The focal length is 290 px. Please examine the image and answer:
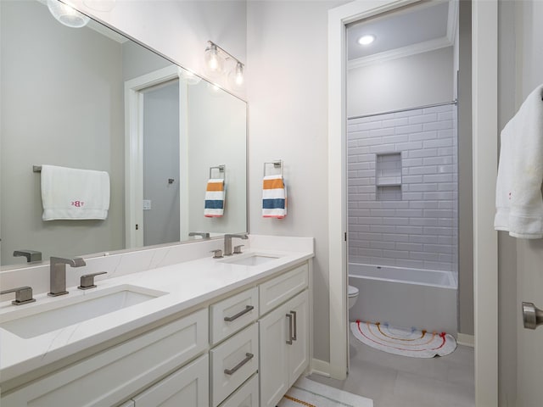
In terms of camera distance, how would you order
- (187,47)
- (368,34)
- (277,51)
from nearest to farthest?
1. (187,47)
2. (277,51)
3. (368,34)

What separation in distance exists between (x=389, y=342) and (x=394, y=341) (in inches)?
2.2

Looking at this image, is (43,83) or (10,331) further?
(43,83)

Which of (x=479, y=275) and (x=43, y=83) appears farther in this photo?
(x=479, y=275)

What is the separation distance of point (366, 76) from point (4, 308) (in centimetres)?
364

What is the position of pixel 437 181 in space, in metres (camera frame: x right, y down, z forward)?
(1.76, -0.24, 3.06)

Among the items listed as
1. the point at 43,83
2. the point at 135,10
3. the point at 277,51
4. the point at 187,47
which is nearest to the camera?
the point at 43,83

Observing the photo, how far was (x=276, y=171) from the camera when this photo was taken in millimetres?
2047

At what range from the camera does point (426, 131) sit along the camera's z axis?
310 cm

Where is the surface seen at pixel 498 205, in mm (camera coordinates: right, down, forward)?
(903, 8, 1146)

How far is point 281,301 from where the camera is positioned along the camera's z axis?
1.49 m

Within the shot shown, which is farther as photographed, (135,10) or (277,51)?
(277,51)

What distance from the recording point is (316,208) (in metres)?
1.90

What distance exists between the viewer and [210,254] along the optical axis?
1.80m

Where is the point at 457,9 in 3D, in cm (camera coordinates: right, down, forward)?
(153, -159, 237)

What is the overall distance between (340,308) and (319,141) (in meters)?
1.08

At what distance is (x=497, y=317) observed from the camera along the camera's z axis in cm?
141

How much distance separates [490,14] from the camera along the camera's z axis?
1407 mm

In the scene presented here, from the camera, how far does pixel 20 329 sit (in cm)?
83

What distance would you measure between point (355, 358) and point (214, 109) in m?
2.00

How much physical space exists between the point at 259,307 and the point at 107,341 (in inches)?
28.0

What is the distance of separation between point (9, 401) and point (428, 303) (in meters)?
2.73

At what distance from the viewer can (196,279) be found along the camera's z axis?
1204mm
